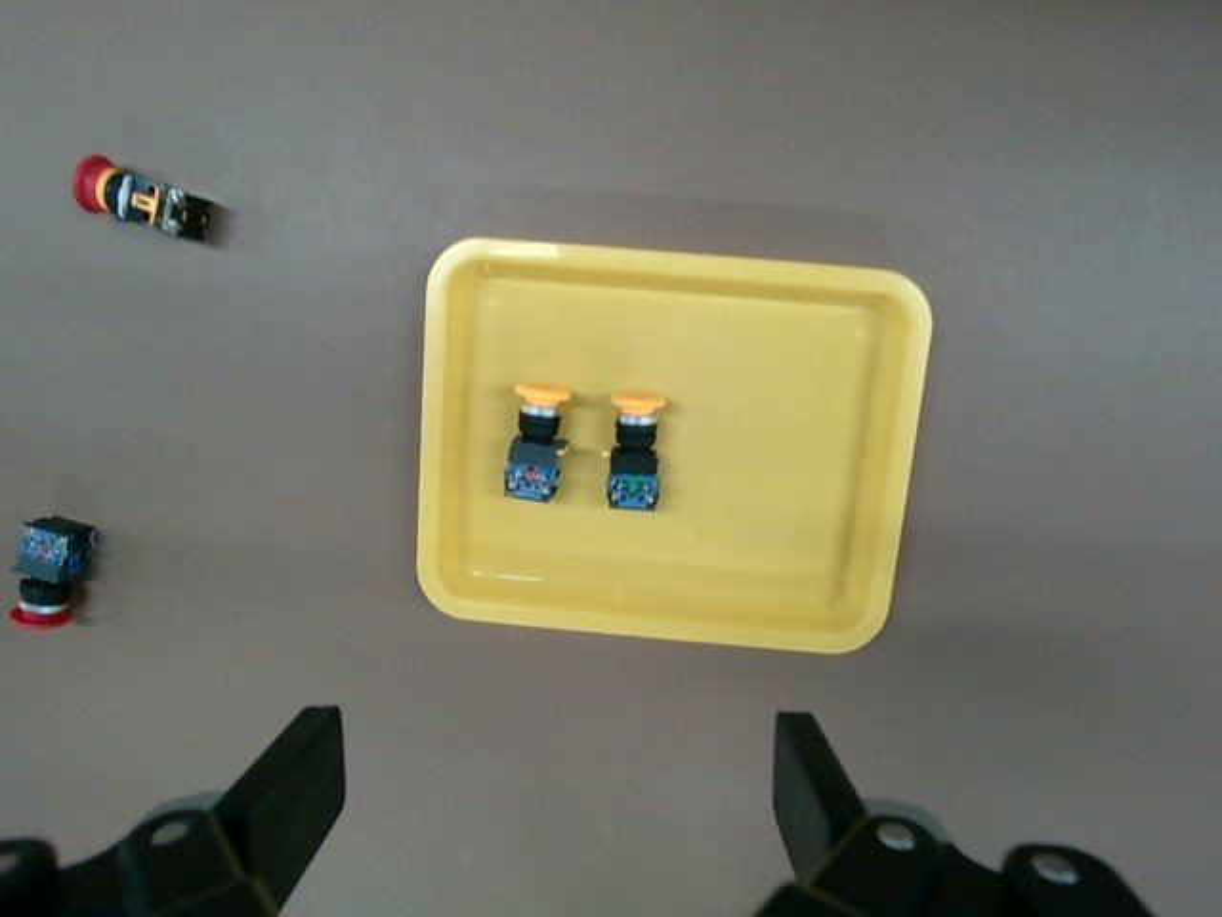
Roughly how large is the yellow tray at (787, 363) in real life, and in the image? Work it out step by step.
True span ≈ 33.3 cm
Edges: (422, 423), (909, 466)
Apparent span = √((909 - 422)² + (466 - 423)²) = 489 px
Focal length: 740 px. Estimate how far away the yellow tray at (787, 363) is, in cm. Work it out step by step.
Distance = focal length · true span / apparent span = 740 · 33.3 / 489 = 50.4 cm
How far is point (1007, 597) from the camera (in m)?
0.54
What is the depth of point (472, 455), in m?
0.54
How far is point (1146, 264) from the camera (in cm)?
49.1
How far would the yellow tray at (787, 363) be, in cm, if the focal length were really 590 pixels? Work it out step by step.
Distance = focal length · true span / apparent span = 590 · 33.3 / 489 = 40.2 cm
